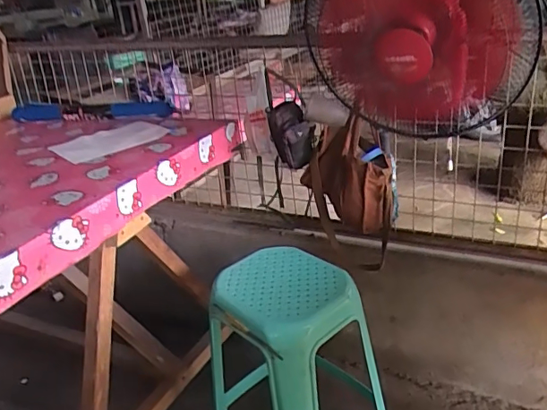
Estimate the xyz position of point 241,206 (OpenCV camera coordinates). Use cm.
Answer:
(-11.2, 0.5, 176.9)

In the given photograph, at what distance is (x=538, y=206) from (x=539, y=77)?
0.345 m

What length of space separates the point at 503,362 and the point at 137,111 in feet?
4.702

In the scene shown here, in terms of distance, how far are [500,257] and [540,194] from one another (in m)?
0.204

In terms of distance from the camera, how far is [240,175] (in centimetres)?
168.7

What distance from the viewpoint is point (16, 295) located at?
0.951m

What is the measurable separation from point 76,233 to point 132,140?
531 millimetres

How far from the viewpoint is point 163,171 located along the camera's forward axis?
128.0cm

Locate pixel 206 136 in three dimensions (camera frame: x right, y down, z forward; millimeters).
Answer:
(-189, -194, 1435)

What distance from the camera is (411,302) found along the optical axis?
4.964ft

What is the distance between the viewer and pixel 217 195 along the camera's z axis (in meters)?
1.795

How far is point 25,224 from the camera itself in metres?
1.056

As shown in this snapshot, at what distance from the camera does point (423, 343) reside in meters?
1.561

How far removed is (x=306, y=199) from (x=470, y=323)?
2.045 feet

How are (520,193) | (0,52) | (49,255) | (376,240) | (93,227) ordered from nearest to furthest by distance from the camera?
(49,255) < (93,227) < (520,193) < (376,240) < (0,52)

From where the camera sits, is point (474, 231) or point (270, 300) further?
point (474, 231)

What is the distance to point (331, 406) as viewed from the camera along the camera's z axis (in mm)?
1520

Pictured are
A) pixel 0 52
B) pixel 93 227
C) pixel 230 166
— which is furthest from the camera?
pixel 0 52

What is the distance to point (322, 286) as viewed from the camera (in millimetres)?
1162

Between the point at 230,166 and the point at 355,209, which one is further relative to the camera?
the point at 230,166

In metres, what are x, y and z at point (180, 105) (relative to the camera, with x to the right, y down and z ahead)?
(-0.375, -0.404, 2.062)

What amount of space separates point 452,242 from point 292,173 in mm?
514

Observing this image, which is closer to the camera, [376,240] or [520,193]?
[520,193]
